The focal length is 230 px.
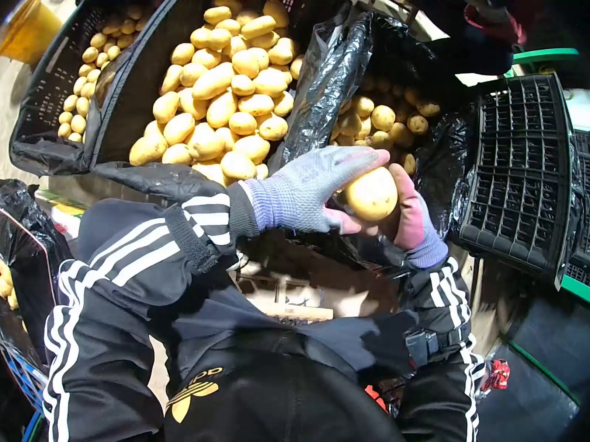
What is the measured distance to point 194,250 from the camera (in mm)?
199

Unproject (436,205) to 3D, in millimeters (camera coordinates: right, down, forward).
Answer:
(350, -43, 486)

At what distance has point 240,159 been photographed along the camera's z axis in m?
0.464

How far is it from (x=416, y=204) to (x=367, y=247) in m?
0.150

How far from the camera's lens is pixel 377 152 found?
23.0 centimetres

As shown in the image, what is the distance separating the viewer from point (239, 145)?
1.633 ft

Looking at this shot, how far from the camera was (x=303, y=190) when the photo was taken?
222 millimetres

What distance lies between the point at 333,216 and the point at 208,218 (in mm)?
129

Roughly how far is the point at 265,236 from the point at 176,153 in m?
0.348

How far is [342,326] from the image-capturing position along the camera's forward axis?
0.401 meters

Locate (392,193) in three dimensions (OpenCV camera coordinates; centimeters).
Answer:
(10.9, -3.1, 24.0)

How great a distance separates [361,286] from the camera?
766 mm

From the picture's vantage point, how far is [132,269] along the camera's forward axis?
0.529 ft

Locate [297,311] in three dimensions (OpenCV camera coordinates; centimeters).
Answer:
(0.7, 20.4, 48.5)

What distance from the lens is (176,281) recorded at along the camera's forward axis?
0.193m
